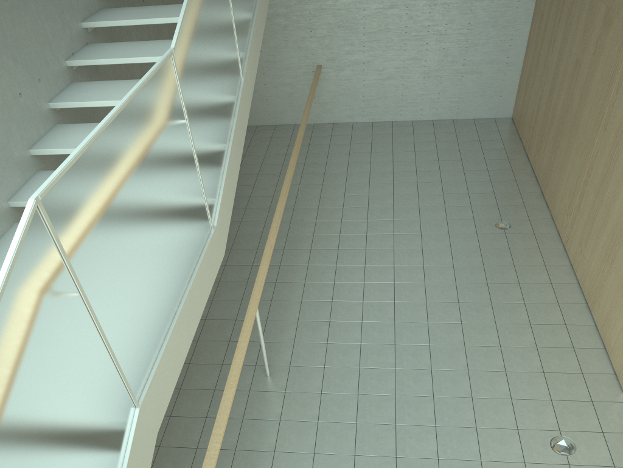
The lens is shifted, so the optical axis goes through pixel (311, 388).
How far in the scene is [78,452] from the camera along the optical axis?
1.91 m

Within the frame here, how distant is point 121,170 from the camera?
216 cm

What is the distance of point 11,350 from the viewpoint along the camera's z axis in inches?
60.6

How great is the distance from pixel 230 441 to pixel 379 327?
1.88 m

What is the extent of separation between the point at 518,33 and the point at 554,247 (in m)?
3.89

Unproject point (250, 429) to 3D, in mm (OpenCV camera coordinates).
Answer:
(-513, 338, 4336)

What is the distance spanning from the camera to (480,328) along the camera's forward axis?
4985mm

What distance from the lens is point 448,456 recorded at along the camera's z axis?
13.2 feet

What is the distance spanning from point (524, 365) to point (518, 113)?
5.31 meters

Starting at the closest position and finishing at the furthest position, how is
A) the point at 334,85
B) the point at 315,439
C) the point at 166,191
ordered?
the point at 166,191, the point at 315,439, the point at 334,85

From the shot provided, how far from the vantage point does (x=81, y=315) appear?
1.90 metres

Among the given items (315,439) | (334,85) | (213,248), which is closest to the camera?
(213,248)

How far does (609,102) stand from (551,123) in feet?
5.62

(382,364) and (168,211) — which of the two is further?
(382,364)

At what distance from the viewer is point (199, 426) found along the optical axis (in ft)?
14.4

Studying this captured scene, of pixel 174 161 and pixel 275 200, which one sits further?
pixel 275 200

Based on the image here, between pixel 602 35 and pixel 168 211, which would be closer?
pixel 168 211

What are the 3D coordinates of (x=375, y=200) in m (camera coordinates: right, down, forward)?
(0.84, -2.46, 6.76)

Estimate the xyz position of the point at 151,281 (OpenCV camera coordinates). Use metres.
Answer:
(-0.77, -0.52, 2.48)

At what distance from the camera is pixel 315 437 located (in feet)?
13.9

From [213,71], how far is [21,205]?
5.43 ft

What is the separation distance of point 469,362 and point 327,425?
1.46 m

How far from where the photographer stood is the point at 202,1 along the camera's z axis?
307cm
